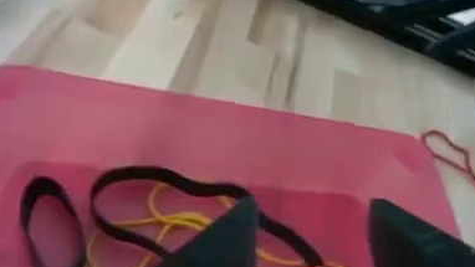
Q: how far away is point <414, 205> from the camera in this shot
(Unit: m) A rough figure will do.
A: about 0.26 m
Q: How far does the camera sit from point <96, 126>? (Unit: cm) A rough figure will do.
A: about 24 cm
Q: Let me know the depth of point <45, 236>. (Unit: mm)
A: about 217 mm
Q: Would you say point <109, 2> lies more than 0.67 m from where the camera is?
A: no
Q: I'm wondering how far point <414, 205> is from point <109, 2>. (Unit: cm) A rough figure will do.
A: about 28 cm
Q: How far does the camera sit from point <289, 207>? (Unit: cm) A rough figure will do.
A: about 27 cm
